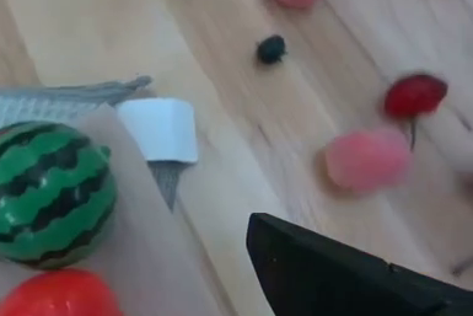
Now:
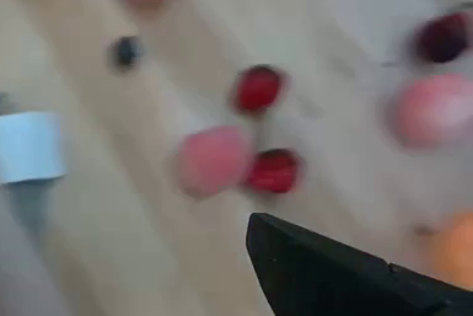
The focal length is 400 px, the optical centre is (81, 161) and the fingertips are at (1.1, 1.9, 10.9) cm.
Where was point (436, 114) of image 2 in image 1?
out of view
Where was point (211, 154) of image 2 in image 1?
[359, 157]
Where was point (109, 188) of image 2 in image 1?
[245, 180]
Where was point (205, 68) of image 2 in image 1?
[352, 73]
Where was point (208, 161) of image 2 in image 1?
[354, 163]
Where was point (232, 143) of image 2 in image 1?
[383, 147]
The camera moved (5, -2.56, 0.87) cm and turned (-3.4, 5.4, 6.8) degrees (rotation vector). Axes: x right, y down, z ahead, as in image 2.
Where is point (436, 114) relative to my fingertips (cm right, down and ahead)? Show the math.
Match in image 1: out of view, so can't triangulate
Depth ≈ 18.8 cm
Right of the camera ≈ 16.9 cm
Down from the camera ≈ -2.2 cm
Offset = (right, down, depth) − fingertips = (16.9, -2.2, 18.8) − (1.1, 1.9, 10.9) = (15.8, -4.1, 7.9) cm
Is that point where the fingertips would close? no
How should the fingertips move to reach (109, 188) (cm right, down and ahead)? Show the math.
Match in image 1: (245, 180)
Lens distortion: small
Corrected for the turn = (245, 180) rotated by (3.4, -5.4, -6.8) degrees = (202, 139)
Shift in x = 202 − 109 = 93 px
Pixels from centre = 202 − 81 = 121 px
Depth = (focal length × move right − pixels from centre × move ahead) ÷ shift = (400 × 5 − 121 × 0.87) ÷ 93 = (2000 − 105.27) ÷ 93 = 1894.73 ÷ 93 = 20.4 cm
Right of the camera = (x − centre x) × depth ÷ focal length = (109 − 81) × 20.4 ÷ 400 = 1.4 cm
Down from the camera = (y − centre y) × depth ÷ focal length = (188 − 161) × 20.4 ÷ 400 = 1.4 cm
Offset = (right, down, depth) − fingertips = (1.4, 1.4, 20.4) − (1.1, 1.9, 10.9) = (0.3, -0.5, 9.5) cm
Is that point where the fingertips would close? no
